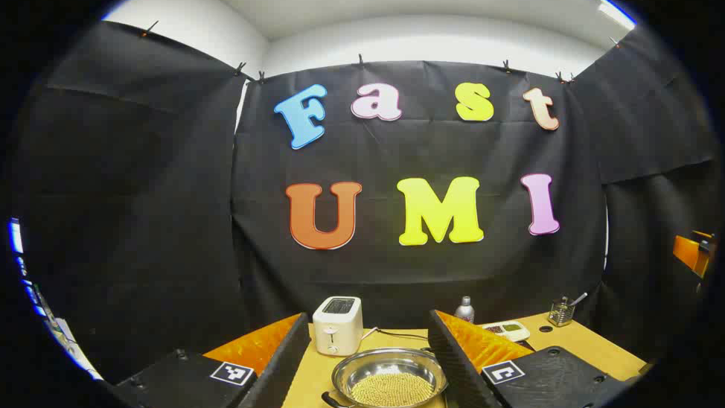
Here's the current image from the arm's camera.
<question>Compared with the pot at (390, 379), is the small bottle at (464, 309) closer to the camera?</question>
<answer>No.</answer>
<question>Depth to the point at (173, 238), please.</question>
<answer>65.5 cm.</answer>
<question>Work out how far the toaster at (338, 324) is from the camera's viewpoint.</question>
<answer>53.4 cm.</answer>
